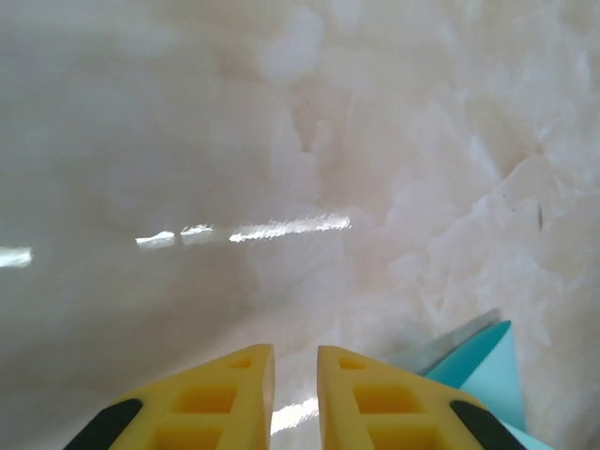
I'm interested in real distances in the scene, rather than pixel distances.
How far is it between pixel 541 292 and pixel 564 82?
0.099 m

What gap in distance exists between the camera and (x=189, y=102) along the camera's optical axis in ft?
0.306

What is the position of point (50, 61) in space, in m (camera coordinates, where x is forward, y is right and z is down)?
(0.079, -0.053, -0.036)

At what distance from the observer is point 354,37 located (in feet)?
0.375

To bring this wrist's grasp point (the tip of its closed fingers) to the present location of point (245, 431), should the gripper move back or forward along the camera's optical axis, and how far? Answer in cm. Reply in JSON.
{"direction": "back", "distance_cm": 3.7}

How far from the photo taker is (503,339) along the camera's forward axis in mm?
154

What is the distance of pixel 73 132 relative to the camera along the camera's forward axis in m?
0.082

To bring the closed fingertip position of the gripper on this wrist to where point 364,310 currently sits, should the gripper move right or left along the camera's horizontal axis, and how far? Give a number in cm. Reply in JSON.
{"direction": "right", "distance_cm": 2.3}

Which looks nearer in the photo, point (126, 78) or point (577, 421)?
point (126, 78)

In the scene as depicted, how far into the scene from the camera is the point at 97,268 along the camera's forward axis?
8.6cm

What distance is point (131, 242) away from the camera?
89mm

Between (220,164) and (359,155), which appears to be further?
(359,155)

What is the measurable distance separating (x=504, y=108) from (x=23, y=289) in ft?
0.571

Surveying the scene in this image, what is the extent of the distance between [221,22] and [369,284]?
90 millimetres

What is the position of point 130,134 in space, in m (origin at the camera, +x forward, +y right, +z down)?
(0.087, -0.039, -0.022)

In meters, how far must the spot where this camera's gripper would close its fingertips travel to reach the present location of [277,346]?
0.017

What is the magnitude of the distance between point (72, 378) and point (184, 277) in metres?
0.034

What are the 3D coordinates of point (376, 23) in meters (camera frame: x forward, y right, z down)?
(0.118, 0.027, -0.066)

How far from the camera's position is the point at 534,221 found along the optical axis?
0.546 feet

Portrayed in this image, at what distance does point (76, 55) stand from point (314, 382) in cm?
10.9

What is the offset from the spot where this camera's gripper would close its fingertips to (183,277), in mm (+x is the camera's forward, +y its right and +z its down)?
(2, -30, -21)

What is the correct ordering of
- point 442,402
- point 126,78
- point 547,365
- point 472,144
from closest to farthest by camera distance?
point 442,402 → point 126,78 → point 472,144 → point 547,365

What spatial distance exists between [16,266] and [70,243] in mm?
11

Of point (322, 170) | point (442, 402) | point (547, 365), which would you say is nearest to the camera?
point (442, 402)

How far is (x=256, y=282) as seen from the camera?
10.5cm

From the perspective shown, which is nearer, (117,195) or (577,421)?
(117,195)

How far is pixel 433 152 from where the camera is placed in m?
0.134
